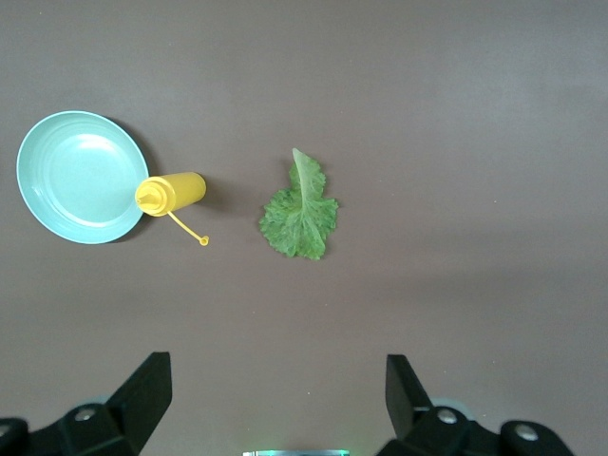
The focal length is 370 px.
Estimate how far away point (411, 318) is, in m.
0.61
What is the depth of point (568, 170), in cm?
56.0
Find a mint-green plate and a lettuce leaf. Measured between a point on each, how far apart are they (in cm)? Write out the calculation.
Mint-green plate: pixel (81, 166), depth ≈ 56.3 cm
Lettuce leaf: pixel (296, 223), depth ≈ 56.9 cm
Offset across the image ≈ 34.5 cm
Depth offset = 56.9 − 56.3 = 0.6 cm
Distance = √(offset across the image² + depth offset²) = √(34.5² + 0.6²) = 34.5 cm
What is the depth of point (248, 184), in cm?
57.2
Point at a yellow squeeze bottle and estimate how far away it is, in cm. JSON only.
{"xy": [161, 195], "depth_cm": 42.7}
